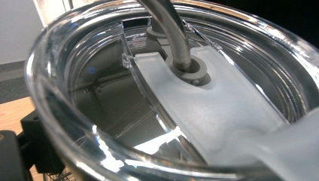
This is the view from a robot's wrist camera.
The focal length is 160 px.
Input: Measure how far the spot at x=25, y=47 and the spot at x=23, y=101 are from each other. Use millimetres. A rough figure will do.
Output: 1279mm
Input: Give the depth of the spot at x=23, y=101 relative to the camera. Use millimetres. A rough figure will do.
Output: 400mm
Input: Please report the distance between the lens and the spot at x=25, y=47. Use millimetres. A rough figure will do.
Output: 1343mm
